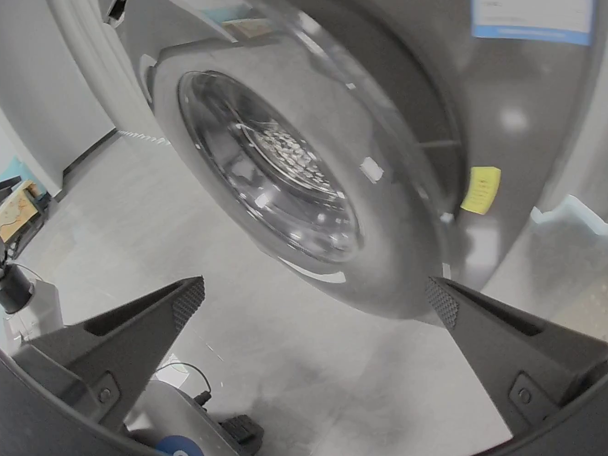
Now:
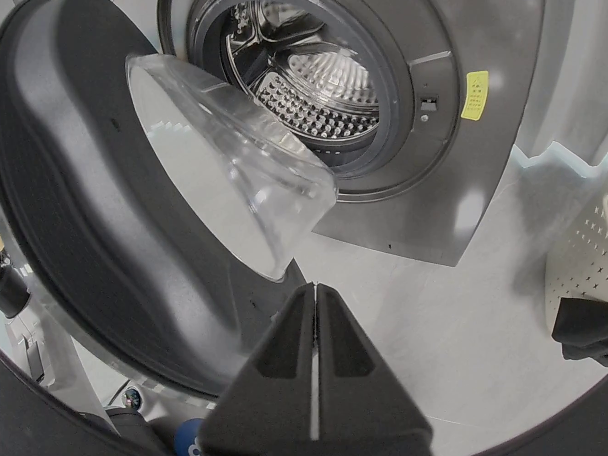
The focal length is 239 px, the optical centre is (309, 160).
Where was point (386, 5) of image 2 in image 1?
[385, 83]
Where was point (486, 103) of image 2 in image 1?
[495, 198]
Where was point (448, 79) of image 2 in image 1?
[452, 169]
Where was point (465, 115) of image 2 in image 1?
[468, 207]
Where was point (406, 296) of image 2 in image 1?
[396, 354]
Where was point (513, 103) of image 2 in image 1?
[525, 201]
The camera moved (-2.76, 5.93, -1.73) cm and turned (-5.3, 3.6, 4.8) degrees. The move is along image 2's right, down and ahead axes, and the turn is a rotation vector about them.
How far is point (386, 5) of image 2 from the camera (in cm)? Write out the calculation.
Same point in image 1: (385, 83)
Lens distortion: too large to triangulate
Depth by eye ≈ 18.2 cm
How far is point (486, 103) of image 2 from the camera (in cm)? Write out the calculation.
Same point in image 1: (495, 198)
Lens distortion: too large to triangulate
Depth by eye ≈ 19.8 cm
